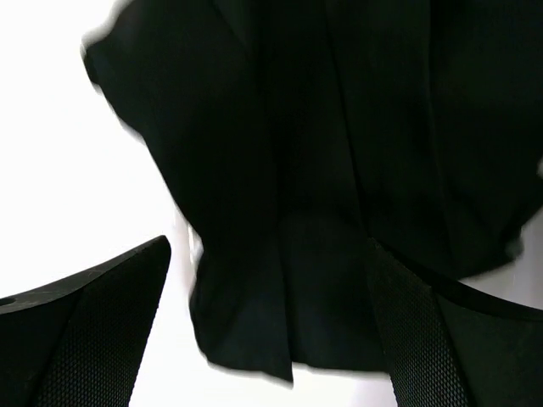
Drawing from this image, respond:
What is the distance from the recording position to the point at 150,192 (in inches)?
13.69

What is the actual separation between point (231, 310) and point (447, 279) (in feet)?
0.54

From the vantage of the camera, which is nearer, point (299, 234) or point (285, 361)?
point (299, 234)

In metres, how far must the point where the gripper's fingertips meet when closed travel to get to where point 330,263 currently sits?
0.08

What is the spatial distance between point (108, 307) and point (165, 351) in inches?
11.70

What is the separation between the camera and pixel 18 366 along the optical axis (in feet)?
0.21

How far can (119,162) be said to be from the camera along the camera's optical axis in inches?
13.67

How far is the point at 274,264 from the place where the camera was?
0.22 m

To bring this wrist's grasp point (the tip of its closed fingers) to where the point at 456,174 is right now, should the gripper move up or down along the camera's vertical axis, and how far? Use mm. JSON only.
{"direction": "up", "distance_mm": 35}

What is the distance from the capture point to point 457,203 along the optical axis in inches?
7.87

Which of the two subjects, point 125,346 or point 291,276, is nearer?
point 125,346

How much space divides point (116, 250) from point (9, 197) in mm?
127

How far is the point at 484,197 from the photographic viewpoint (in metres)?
0.20

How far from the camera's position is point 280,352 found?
0.23m

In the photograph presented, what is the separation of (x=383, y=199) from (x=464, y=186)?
0.05 metres

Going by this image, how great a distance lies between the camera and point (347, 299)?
0.22 metres

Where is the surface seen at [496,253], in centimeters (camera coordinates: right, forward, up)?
(14.5, 22.0, -3.5)

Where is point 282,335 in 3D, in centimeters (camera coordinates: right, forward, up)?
(0.3, 22.9, -9.2)

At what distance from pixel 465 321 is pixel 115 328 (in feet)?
0.31

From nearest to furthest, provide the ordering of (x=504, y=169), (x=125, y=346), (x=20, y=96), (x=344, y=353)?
(x=125, y=346) < (x=504, y=169) < (x=344, y=353) < (x=20, y=96)

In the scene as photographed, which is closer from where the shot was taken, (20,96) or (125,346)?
(125,346)

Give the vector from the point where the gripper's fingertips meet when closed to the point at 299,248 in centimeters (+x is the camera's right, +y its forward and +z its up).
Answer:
(1.9, 6.4, -1.1)

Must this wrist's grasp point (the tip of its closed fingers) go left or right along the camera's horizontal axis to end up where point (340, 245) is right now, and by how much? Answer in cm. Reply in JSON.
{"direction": "right", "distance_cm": 4.5}

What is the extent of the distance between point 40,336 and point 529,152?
249 millimetres

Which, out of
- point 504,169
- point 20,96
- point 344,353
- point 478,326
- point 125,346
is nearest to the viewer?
point 478,326

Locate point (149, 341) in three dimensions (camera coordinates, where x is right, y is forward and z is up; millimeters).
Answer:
(-138, 353, -150)

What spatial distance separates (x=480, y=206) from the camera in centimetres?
20.3
